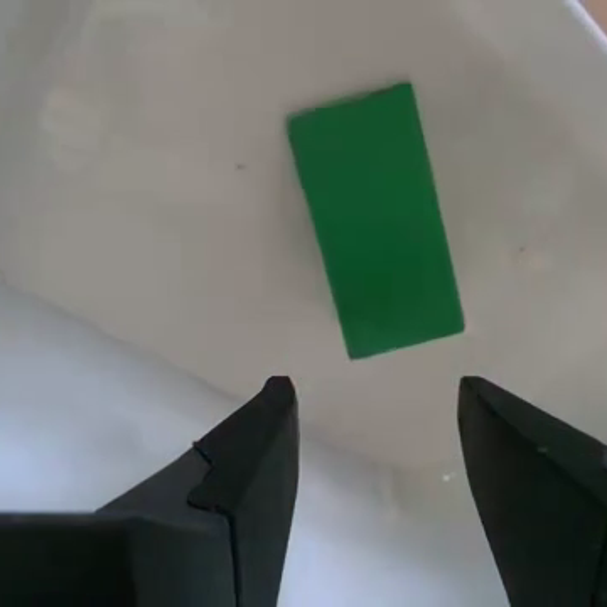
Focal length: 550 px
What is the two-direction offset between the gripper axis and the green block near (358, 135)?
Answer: left: 0.2 cm and up: 5.0 cm
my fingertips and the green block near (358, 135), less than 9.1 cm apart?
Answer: yes
